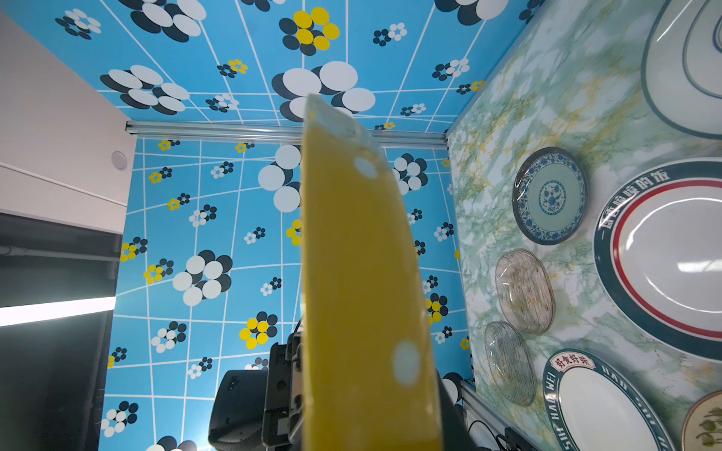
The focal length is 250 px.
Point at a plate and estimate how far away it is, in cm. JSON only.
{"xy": [658, 243], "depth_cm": 28.8}
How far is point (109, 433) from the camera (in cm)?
62.2
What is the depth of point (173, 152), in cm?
74.6
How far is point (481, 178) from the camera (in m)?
0.630
